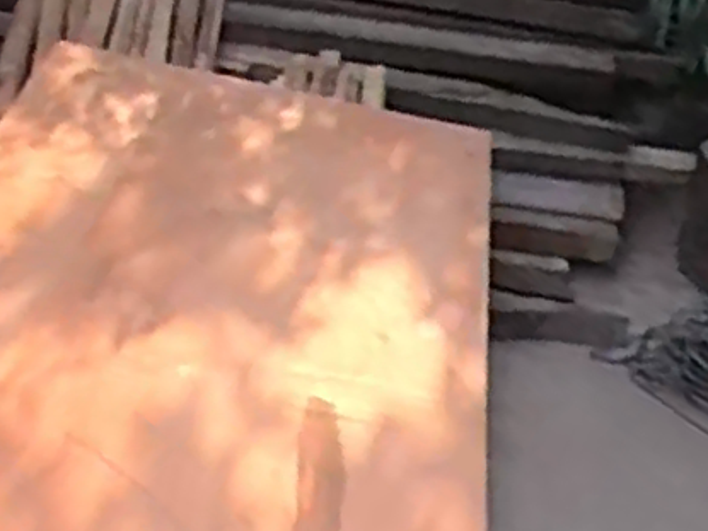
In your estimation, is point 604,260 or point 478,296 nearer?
point 478,296

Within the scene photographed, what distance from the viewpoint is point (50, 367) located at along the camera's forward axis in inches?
70.87

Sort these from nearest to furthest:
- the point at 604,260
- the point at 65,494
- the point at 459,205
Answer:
1. the point at 65,494
2. the point at 459,205
3. the point at 604,260

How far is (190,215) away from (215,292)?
0.264 m

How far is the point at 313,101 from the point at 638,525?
4.294 feet

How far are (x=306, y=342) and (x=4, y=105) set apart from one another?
1062mm

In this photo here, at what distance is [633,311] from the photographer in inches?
105.82

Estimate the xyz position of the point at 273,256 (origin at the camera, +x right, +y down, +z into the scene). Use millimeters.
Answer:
(-174, -18, 2217)

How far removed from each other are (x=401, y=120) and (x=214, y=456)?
1.151 metres

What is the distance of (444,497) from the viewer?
177.1 centimetres

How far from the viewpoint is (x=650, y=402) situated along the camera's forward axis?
2.431 m

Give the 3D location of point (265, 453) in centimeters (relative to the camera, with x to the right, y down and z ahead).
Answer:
(-15.4, 32.6, 177.4)

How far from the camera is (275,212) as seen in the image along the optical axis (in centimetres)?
234.0

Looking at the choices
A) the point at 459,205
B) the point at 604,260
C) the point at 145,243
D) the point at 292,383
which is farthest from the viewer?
the point at 604,260

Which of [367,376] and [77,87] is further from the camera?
[77,87]

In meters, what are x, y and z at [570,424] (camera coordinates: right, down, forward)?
(0.467, 0.344, 2.265)

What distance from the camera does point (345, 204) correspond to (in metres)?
2.388

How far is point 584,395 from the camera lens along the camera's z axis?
2.365 m

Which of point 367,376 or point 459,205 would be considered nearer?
point 367,376

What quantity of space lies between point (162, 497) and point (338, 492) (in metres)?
0.299

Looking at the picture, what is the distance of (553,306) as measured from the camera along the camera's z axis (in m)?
2.614

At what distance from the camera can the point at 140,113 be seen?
8.197 ft

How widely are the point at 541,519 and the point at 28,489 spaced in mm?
995
